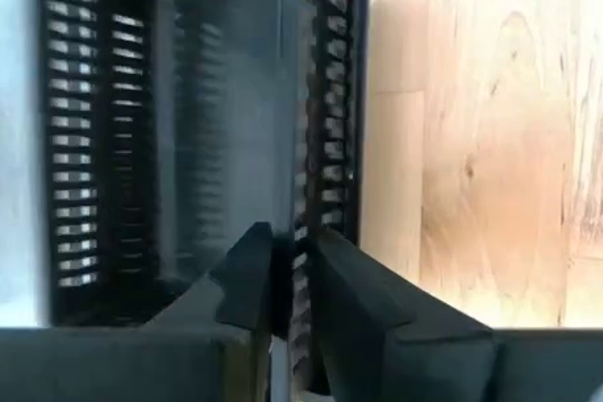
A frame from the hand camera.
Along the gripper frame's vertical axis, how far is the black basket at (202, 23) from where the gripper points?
up: 2.1 inches
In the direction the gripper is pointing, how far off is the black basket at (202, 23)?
3.6 inches
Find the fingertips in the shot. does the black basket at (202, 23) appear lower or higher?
higher
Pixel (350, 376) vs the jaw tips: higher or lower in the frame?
lower
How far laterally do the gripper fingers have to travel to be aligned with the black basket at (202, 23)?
left: 1.2 inches
